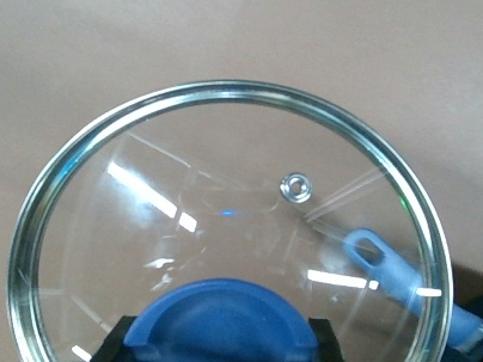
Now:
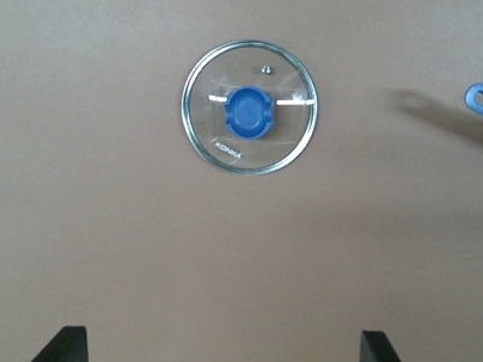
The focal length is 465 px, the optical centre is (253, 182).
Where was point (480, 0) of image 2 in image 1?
[424, 115]
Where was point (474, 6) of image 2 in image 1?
[415, 120]
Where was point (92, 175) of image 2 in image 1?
out of view
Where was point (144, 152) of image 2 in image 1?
out of view
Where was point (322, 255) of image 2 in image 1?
hidden
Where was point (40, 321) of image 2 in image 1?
out of view
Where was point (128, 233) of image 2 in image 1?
out of view
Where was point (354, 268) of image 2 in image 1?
out of view
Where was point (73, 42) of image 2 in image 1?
out of view
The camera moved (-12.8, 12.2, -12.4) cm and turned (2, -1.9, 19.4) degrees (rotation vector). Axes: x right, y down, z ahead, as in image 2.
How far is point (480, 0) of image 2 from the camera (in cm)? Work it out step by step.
Same point in image 1: (424, 115)
Lens distortion: small
With the camera's turn undone = (424, 115) rotated by (-2, 1.9, -19.4) degrees = (411, 75)
Shift in y = 75 − 0 = 75 px
Pixels from centre = 75 − 182 = -107 px
Depth = (focal length × move down − pixels from centre × move ahead) / shift = (465 × 12.2 − (-107) × (-12.4)) / 75 = (5673 − 1326.8) / 75 = 4346.2 / 75 = 57.9 cm
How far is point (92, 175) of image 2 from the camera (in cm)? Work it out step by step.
Same point in image 1: out of view, so can't triangulate
Depth by eye ≈ 62.2 cm
